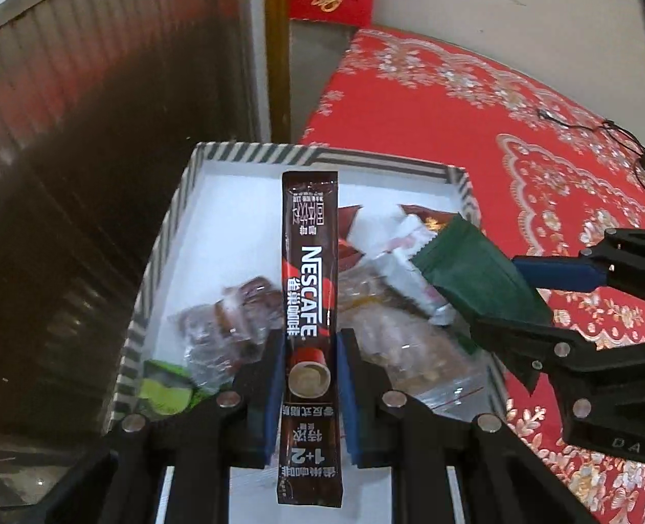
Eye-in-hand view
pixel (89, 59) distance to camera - 18.3 cm
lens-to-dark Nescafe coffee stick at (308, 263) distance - 12.7 cm
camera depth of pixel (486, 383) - 17.0 cm
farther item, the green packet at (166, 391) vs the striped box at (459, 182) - The striped box
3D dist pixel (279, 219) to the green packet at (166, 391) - 14.6 cm
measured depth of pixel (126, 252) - 33.3 cm
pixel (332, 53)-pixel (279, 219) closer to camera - Pixel (279, 219)
